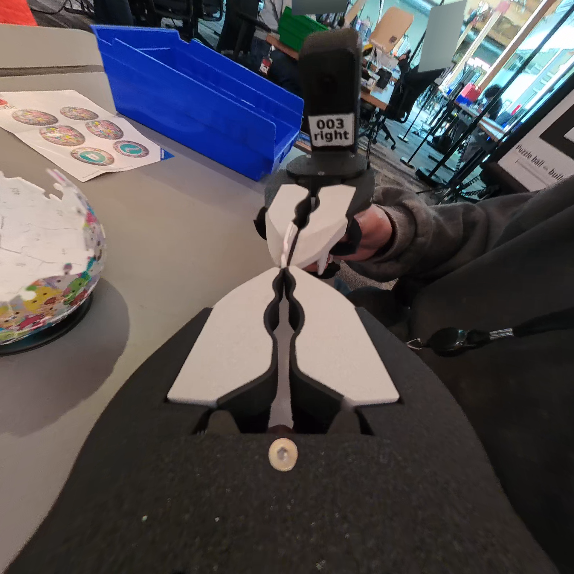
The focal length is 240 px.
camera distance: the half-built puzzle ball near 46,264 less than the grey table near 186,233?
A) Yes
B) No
A) Yes
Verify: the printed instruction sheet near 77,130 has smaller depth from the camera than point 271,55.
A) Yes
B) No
A) Yes
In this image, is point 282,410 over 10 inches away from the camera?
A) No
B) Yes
A) No
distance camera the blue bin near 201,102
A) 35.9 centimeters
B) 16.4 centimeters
A) 35.9 centimeters
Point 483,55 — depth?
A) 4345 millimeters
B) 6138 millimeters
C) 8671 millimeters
A) 4345 millimeters
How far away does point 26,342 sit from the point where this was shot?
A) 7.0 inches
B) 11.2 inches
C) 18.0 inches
A) 7.0 inches
